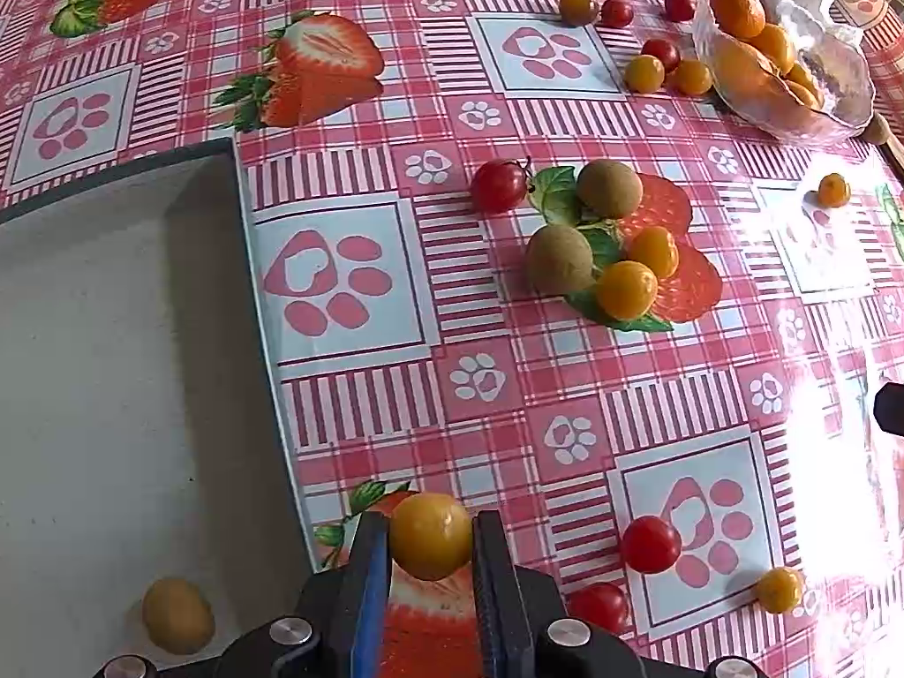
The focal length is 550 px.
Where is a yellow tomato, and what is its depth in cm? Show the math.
Location: (432, 534)
Endpoints: (389, 536), (470, 536)
Apparent span = 470 - 389 = 81 px
Actual span ≈ 1.7 cm
Depth = focal length · actual span / apparent span = 550 · 1.7 / 81 = 11.5 cm
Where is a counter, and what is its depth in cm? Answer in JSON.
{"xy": [515, 350], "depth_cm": 20.1}
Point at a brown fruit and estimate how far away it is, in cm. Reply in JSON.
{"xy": [178, 615], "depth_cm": 14.3}
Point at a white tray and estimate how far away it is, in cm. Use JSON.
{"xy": [56, 359], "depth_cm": 17.9}
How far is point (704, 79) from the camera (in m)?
0.23
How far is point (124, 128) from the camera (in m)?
0.21
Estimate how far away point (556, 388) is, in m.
0.20
